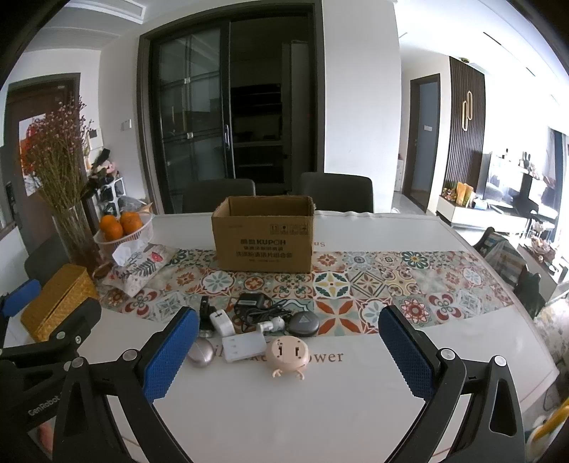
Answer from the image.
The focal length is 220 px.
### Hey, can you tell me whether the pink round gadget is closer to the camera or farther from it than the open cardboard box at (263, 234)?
closer

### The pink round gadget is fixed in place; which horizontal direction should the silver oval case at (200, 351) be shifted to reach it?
right

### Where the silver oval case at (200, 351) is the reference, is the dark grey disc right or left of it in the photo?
right

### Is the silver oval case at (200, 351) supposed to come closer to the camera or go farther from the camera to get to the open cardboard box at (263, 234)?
farther

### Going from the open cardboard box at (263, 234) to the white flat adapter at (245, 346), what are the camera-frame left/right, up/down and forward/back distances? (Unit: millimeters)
left by 19, then down by 197, then back by 144

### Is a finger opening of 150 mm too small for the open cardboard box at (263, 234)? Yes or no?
Yes.

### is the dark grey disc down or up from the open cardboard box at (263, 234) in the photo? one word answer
down

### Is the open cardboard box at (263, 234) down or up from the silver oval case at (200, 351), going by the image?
up

